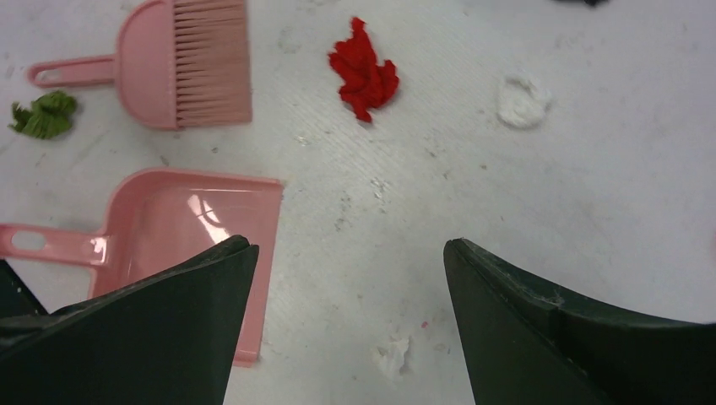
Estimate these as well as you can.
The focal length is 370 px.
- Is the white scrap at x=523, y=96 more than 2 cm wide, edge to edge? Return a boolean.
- True
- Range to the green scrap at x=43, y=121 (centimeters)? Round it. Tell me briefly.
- The green scrap at x=43, y=121 sits 30 cm from the camera.
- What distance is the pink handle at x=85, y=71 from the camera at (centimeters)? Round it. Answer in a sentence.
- Seen from the camera, the pink handle at x=85, y=71 lies at a depth of 32 cm.
